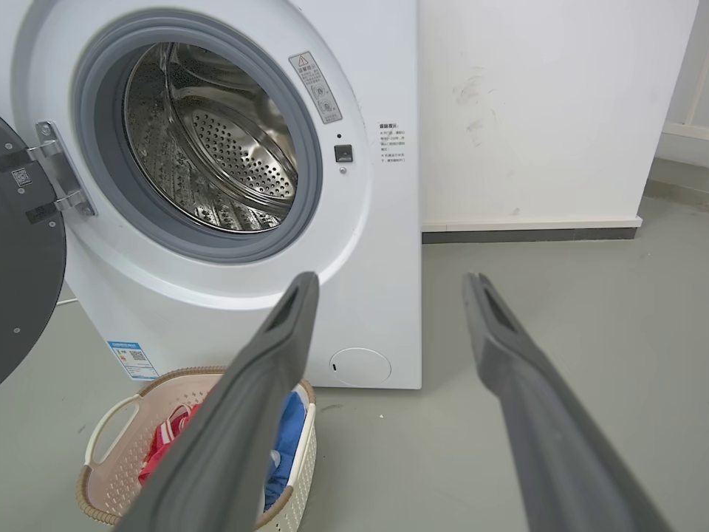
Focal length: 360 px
Seen from the camera, the spot at pixel (357, 53) lies at a depth of 15.4 inches.
Of the spot at pixel (148, 437) and the spot at pixel (527, 23), the one farther from the camera is the spot at pixel (527, 23).
The straight-line distance between the spot at pixel (148, 437) and the spot at pixel (96, 21) is 23.6 inches.
